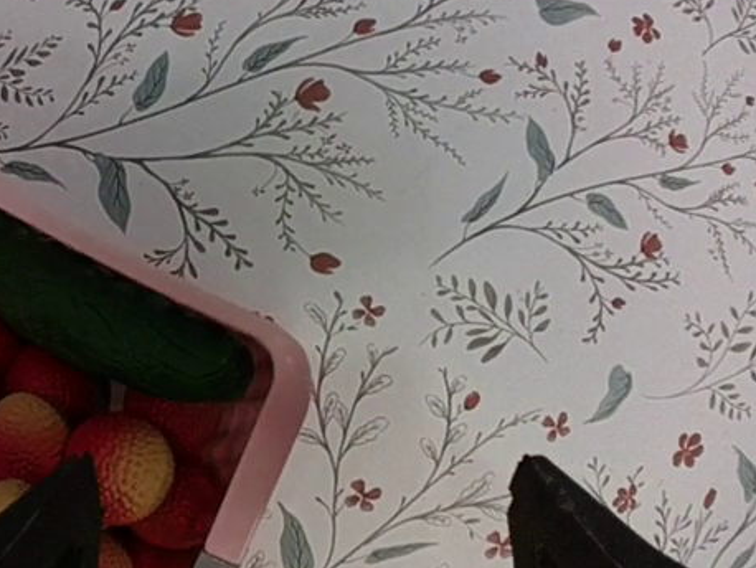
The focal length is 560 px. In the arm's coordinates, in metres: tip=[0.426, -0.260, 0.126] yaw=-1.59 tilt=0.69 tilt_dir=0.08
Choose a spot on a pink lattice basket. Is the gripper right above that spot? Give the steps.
Pink lattice basket: pixel (251, 448)
Going straight down, the gripper lands at: (334, 410)
Error right in the picture ~ -0.017 m
Error up in the picture ~ 0.001 m
Picture right, in the arm's axes = (cos(yaw), sin(yaw)) = (cos(-1.59), sin(-1.59)) = (-0.019, -1.000)
Picture up, in the arm's axes = (-sin(yaw), cos(yaw)) = (1.000, -0.019)
Move = error right * picture right + error up * picture up = -0.017 * (-0.019, -1.000) + 0.001 * (1.000, -0.019) = (0.001, 0.017) m
New position = tip + move = (0.426, -0.260) + (0.001, 0.017) = (0.427, -0.243) m
Distance to move = sqrt(0.001**2 + 0.017**2) = 0.017 m
Lined up (within 0.02 m)? 0.017 < 0.02, so yes
